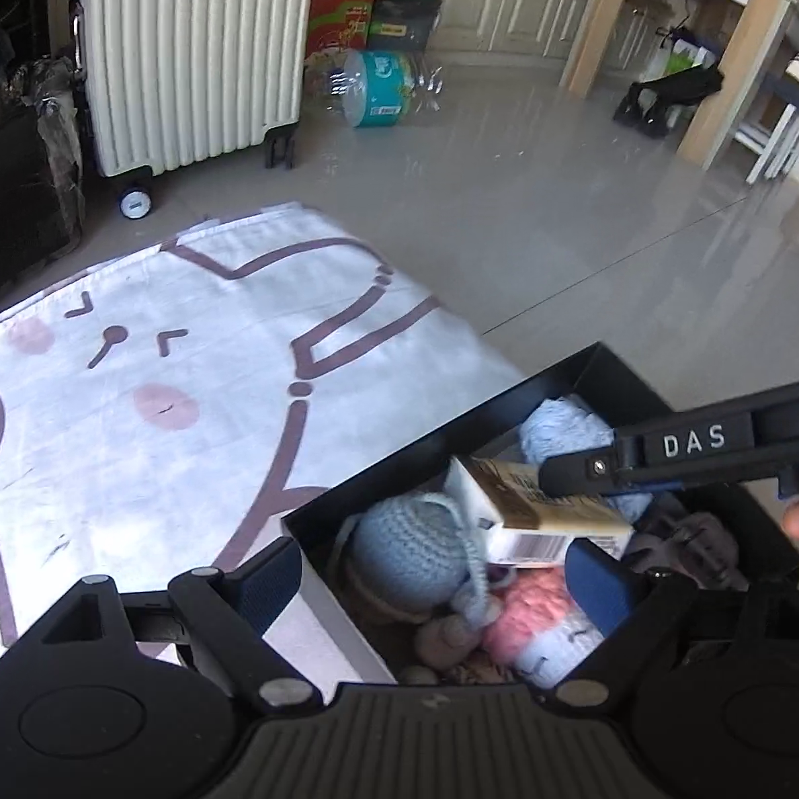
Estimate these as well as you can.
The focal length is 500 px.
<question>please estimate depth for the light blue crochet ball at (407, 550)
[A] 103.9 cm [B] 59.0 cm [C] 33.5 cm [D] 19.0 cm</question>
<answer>D</answer>
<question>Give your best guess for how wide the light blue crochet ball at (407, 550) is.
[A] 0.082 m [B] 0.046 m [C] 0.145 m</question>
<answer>B</answer>
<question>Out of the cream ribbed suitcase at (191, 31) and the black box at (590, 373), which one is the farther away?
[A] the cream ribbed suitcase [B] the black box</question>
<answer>A</answer>
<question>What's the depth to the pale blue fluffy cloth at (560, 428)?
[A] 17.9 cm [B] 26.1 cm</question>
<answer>B</answer>
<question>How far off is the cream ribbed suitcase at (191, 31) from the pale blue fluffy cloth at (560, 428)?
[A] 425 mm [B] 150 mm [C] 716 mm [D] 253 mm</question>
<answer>C</answer>
